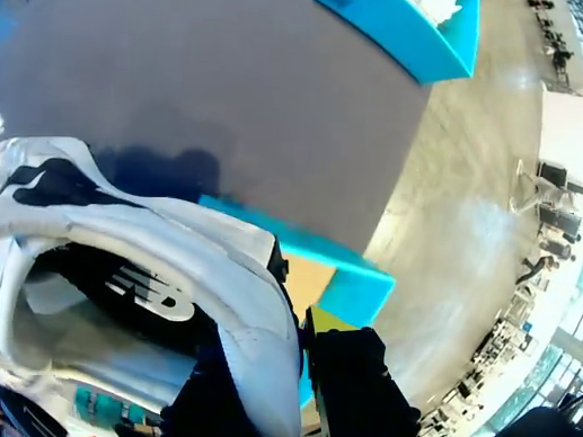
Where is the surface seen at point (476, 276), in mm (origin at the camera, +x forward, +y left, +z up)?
(2490, -2567, -804)

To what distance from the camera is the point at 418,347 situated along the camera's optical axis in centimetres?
242.7

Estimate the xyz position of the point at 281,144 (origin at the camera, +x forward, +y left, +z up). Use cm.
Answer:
(36.1, 1.6, 11.6)

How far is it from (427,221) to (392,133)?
159.8cm

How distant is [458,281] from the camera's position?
2273mm

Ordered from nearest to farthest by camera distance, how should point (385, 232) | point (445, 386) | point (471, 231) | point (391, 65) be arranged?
1. point (391, 65)
2. point (385, 232)
3. point (471, 231)
4. point (445, 386)

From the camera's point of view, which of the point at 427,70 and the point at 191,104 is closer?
the point at 191,104

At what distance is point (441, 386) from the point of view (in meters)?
3.854

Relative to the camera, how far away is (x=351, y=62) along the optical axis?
353mm

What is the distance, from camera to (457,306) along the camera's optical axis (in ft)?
8.199

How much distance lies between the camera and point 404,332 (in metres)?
2.130

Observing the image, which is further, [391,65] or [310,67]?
[391,65]

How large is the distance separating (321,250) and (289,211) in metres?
0.112

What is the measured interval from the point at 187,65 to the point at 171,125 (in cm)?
9.6

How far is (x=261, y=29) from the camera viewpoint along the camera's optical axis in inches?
11.39

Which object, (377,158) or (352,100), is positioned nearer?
(352,100)

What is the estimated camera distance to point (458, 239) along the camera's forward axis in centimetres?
199.5

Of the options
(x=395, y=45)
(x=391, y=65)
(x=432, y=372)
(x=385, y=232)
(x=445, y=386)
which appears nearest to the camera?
(x=395, y=45)

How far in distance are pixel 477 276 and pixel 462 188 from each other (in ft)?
5.367

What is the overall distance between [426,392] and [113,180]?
5950 millimetres

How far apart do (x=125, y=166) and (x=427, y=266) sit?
227.3cm

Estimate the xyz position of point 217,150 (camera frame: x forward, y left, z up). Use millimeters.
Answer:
(331, 111, 101)

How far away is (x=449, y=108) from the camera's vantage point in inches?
58.72
